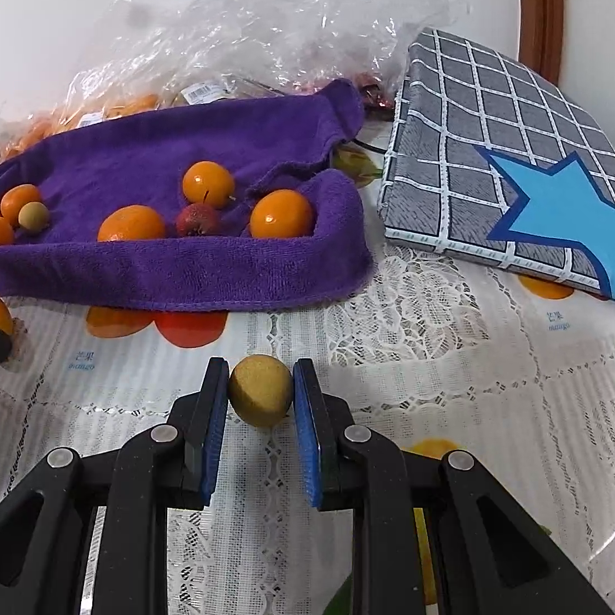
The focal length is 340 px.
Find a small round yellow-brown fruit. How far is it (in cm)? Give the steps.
Pixel: (260, 396)
Edge pixels: (260, 354), (260, 428)
Size in pixels = 428 − 354 = 74 px
Real size ≈ 2.5 cm
Distance from the camera = focal length × real size ÷ size in pixels = 340 × 2.5 ÷ 74 = 11.5 cm
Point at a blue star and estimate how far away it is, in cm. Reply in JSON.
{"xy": [526, 170], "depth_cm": 18.7}
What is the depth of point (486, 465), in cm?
9.6
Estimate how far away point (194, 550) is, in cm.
9.1
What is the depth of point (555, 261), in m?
0.133
